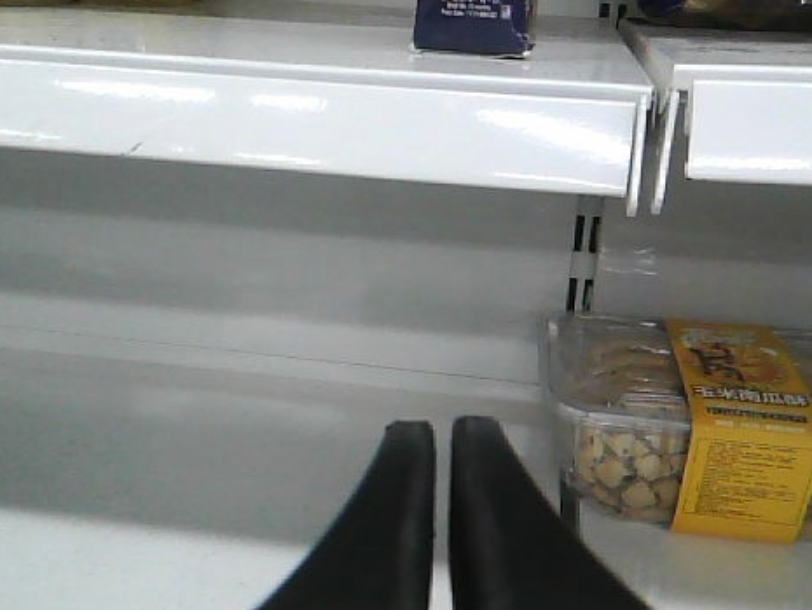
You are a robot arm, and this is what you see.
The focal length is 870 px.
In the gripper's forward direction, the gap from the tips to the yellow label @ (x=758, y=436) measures 318 mm.
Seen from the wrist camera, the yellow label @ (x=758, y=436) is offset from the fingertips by 183 mm right.
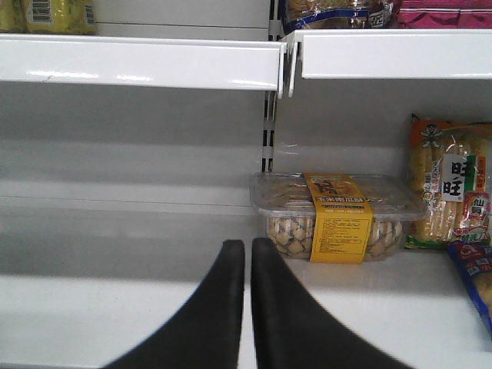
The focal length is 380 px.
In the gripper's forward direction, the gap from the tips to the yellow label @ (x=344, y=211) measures 341 mm.
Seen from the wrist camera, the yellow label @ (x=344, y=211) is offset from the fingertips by 131 mm right.
